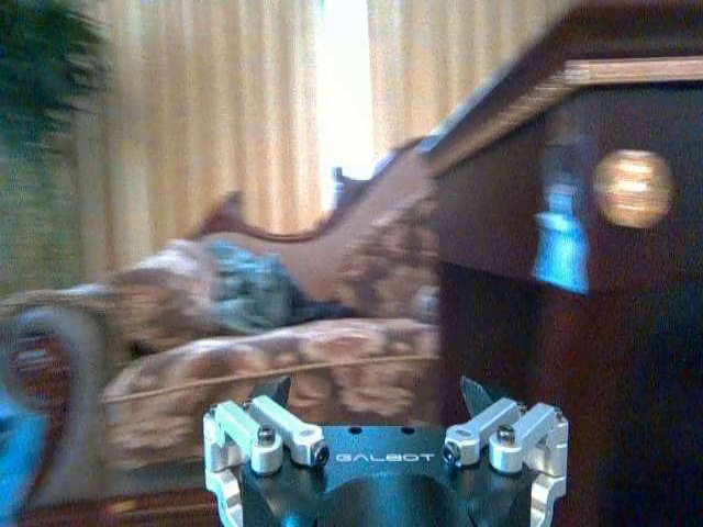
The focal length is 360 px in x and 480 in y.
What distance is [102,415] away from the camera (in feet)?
3.117

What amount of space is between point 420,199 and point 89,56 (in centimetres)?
172.0

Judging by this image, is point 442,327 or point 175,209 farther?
point 175,209

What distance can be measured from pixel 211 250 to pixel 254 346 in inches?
31.60

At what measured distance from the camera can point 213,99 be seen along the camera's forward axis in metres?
2.342

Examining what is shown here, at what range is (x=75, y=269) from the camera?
2192mm

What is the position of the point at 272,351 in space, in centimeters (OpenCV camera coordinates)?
(-23.4, 17.4, 102.2)

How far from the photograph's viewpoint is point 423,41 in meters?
2.476

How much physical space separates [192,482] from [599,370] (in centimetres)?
108.1

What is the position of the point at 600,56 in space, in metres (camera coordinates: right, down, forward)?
(0.190, -0.125, 0.275)

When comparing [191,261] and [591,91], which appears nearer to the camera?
[591,91]

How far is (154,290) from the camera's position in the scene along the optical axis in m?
1.112

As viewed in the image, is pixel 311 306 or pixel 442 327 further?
pixel 311 306

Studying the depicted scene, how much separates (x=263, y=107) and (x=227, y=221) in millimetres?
794

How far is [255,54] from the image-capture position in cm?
235.6

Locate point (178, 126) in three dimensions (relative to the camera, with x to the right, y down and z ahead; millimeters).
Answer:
(-1152, -705, 2322)

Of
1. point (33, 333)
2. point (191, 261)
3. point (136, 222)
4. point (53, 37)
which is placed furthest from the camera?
point (136, 222)

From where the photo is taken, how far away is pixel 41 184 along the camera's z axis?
172.2cm

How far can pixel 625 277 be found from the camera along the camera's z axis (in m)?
0.278

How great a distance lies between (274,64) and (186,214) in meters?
0.937

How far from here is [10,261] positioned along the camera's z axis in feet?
5.660

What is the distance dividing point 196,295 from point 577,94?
119.9 cm

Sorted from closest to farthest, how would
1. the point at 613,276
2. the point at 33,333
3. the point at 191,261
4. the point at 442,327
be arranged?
the point at 613,276
the point at 442,327
the point at 33,333
the point at 191,261
